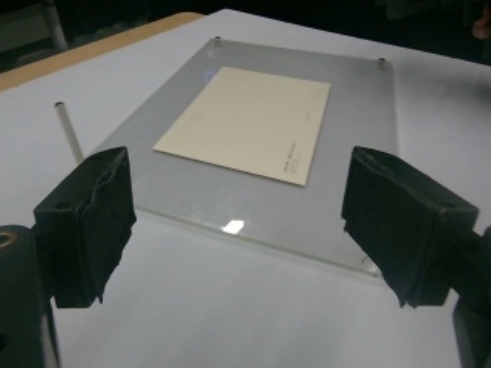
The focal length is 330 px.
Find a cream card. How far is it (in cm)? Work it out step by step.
Pixel: (247, 121)
Endpoints: (191, 104), (316, 135)
Span in the image = sqrt((316 - 191)^2 + (135 - 104)^2) = 129 px
Actual span: about 13.2 cm
Depth = focal length * actual span / span in the image = 330 * 13.2 / 129 = 33.8 cm
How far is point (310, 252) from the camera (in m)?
0.21
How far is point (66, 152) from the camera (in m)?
0.29
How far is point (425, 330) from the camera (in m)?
0.18
